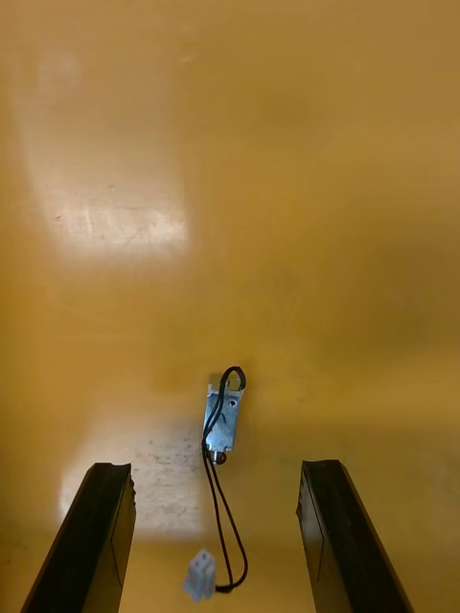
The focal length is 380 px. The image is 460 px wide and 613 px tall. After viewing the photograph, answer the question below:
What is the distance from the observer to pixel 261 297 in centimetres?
11.8

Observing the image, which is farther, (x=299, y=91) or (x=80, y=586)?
(x=299, y=91)

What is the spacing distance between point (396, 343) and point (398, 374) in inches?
0.40

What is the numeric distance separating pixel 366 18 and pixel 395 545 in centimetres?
16.7

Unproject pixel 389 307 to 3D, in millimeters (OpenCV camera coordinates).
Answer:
(52, 3, 115)

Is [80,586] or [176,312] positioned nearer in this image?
[80,586]

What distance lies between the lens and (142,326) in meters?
0.12

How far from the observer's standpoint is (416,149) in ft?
0.34

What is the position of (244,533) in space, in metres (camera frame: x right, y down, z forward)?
(0.009, 0.086, 0.135)

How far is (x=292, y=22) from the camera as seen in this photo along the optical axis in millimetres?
102

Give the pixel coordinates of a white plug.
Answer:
[199, 577]

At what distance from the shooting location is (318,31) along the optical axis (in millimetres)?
101

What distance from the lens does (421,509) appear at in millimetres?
127

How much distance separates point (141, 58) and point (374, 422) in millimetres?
132

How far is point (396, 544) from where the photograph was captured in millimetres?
131

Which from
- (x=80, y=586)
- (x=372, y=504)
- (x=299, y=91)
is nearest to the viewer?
(x=80, y=586)

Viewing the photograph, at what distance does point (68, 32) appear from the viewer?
0.11 meters

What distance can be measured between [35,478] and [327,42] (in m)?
0.17
